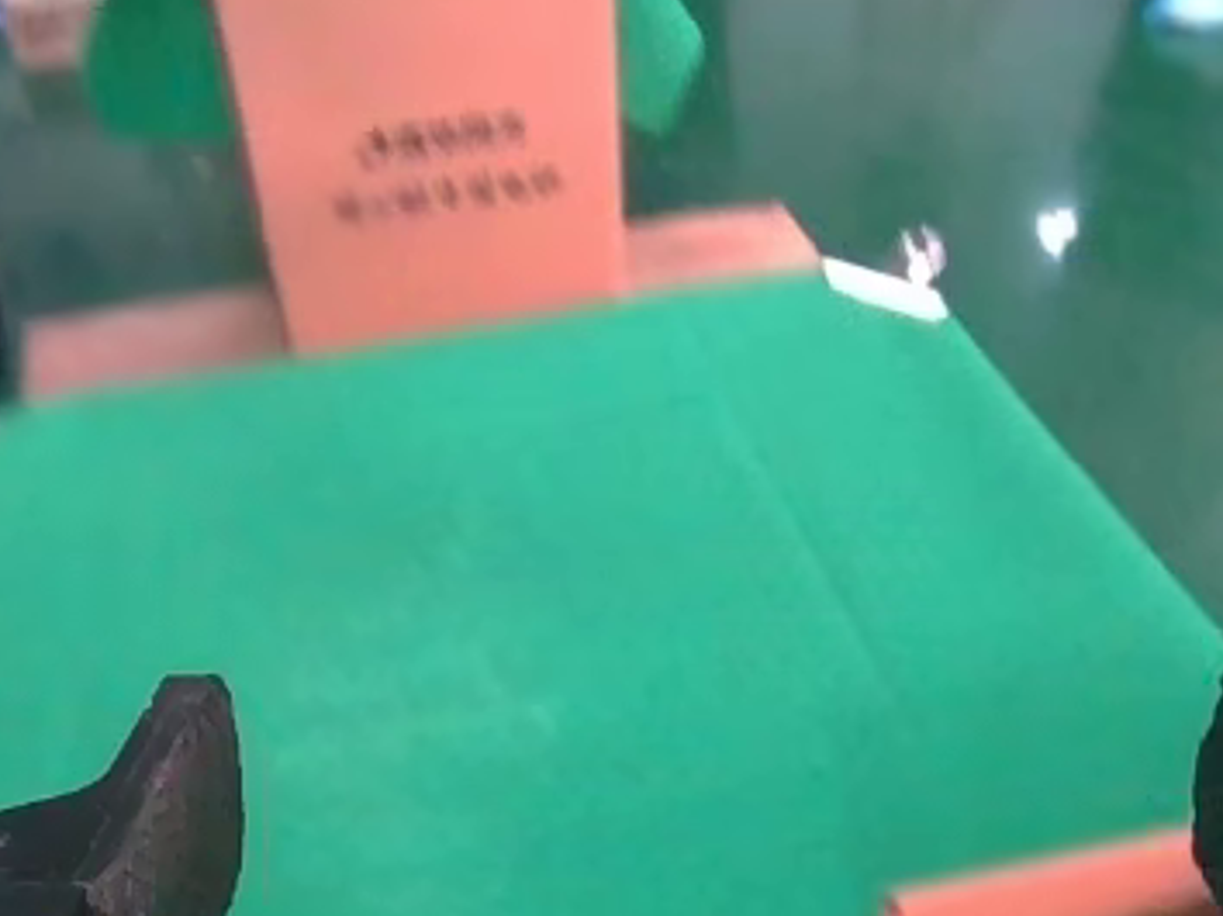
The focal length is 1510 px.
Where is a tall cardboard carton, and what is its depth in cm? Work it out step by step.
Position in the image: (423, 57)
Edges: (228, 77), (615, 54)
Size in pixels = √((615 - 228)² + (77 - 54)²) = 388 px
Real size ≈ 41.3 cm
Distance = focal length × real size / size in pixels = 1510 × 41.3 / 388 = 160.7 cm
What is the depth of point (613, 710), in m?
0.643
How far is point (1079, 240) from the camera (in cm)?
234.7
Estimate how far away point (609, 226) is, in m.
1.793
